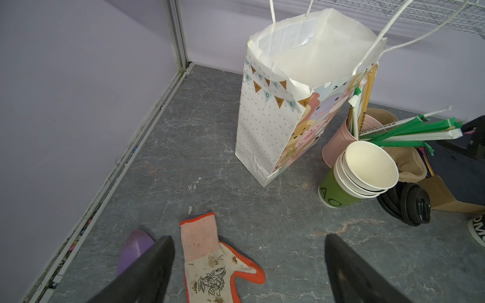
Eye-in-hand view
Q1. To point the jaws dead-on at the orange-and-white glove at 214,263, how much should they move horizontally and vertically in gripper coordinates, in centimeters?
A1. It's 5.3 centimeters left and 21.6 centimeters down in the gripper's frame.

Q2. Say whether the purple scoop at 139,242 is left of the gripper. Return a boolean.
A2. True

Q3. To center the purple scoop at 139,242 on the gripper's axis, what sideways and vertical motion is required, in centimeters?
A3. In the end effector's frame, pointing the fingers straight at the purple scoop at 139,242 calls for a shift of 19.2 centimeters left and 19.3 centimeters down.

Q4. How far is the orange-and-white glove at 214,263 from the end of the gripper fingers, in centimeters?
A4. Roughly 25.3 centimeters.

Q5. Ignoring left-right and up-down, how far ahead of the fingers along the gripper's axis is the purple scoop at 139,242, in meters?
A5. Estimated 0.142 meters.

